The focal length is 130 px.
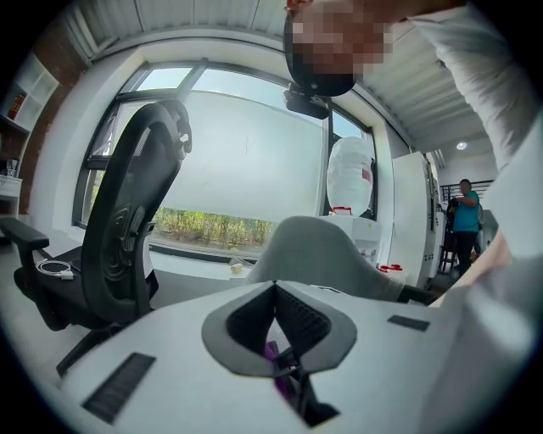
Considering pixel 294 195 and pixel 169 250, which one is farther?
pixel 294 195

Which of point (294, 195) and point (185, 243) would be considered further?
point (294, 195)

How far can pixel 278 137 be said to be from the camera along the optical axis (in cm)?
115.2

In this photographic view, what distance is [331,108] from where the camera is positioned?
50.88 inches

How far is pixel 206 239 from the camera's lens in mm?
1008

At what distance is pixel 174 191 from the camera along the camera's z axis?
0.898 metres

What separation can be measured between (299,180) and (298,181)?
2.2 centimetres

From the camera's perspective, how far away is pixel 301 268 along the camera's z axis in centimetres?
32.2

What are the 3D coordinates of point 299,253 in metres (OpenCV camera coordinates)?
(0.077, 0.097, 0.331)

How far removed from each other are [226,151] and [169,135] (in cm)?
80.5

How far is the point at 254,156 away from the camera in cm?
108.9

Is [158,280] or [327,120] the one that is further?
[327,120]

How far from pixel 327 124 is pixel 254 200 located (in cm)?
126.7

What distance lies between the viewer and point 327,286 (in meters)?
0.330

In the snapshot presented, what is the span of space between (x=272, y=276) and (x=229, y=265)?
72.0cm

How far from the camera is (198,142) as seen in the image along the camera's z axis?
3.105 ft

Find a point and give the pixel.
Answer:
(273, 287)

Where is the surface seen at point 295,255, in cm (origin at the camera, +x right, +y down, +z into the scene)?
(6.5, 10.2, 32.5)
